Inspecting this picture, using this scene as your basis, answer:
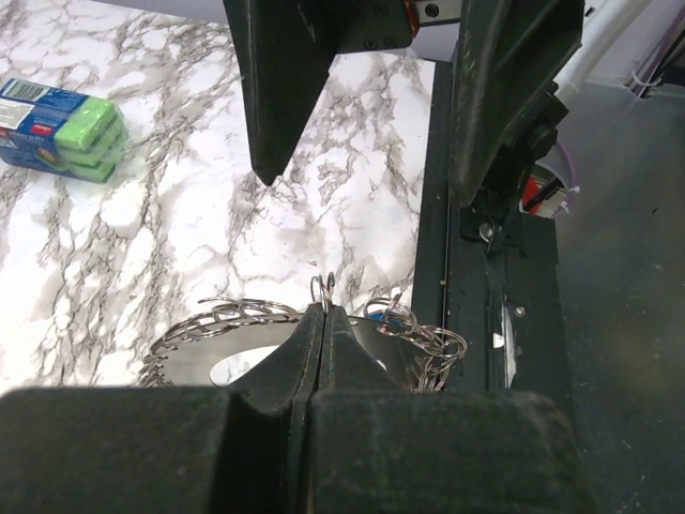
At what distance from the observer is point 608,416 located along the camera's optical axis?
0.387m

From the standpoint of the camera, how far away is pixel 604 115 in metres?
0.630

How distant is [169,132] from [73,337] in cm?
28.3

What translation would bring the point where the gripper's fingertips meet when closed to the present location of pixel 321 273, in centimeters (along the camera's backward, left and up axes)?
(-29.5, 1.9, 0.7)

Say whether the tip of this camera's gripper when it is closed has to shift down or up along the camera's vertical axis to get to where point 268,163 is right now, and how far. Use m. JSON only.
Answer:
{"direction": "up", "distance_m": 0.056}

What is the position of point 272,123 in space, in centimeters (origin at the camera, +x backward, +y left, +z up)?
(-15.8, 2.8, 5.2)

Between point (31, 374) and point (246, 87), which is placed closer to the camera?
point (246, 87)

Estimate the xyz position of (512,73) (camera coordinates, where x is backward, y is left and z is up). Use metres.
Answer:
(-0.128, -0.052, 0.058)

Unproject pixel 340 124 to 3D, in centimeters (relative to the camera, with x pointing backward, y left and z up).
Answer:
(-57.2, 0.6, 18.7)

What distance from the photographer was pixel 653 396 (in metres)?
0.401

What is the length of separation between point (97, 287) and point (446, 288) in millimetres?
358

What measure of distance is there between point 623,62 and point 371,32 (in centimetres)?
68.4

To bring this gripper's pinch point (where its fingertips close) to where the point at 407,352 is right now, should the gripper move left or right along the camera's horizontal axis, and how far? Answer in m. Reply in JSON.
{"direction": "right", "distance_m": 0.031}

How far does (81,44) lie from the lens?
61.8cm

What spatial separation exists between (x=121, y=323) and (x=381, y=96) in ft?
1.493

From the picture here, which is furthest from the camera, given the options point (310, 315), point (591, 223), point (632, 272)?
point (591, 223)

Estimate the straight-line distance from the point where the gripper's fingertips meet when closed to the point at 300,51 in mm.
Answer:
105

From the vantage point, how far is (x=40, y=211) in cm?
45.6

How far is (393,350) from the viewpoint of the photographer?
16.6 cm

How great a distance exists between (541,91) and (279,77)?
0.094 m

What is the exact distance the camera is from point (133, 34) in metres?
0.641

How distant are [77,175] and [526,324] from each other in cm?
52.2

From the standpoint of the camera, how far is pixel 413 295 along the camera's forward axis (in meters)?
0.442

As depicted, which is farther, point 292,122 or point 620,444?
point 620,444

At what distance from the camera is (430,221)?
49.8cm

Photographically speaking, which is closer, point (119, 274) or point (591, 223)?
point (119, 274)

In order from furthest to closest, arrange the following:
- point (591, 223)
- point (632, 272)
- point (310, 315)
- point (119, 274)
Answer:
1. point (591, 223)
2. point (632, 272)
3. point (119, 274)
4. point (310, 315)
